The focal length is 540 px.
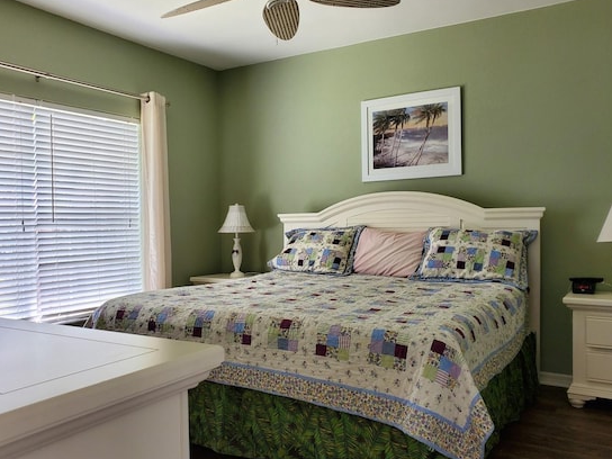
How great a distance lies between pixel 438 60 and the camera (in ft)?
13.0

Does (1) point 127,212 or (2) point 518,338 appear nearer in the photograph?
(2) point 518,338

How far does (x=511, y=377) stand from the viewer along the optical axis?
278cm

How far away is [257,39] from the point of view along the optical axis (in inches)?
164

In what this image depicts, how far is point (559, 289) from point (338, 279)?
1.46m

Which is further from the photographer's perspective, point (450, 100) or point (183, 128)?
point (183, 128)

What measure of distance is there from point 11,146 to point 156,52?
1512 millimetres

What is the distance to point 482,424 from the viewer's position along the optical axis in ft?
6.02

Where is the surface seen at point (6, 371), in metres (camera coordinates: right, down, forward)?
(-0.31, 0.15, 0.56)

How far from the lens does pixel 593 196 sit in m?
3.43

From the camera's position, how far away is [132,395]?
547 mm

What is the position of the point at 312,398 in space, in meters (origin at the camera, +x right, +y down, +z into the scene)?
(0.02, 0.67, 2.12)

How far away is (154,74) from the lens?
4355 millimetres

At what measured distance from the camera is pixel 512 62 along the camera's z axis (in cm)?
369

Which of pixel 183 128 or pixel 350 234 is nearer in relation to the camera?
pixel 350 234

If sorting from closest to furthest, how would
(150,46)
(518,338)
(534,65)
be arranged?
(518,338), (534,65), (150,46)

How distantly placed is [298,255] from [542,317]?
5.57ft

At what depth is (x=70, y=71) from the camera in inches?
147

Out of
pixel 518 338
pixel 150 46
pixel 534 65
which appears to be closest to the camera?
pixel 518 338

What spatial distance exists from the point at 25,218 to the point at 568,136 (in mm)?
3524

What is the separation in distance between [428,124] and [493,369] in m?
2.11

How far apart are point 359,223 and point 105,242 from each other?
1.90 metres

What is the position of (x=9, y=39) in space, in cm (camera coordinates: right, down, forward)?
(-185, -118, 338)
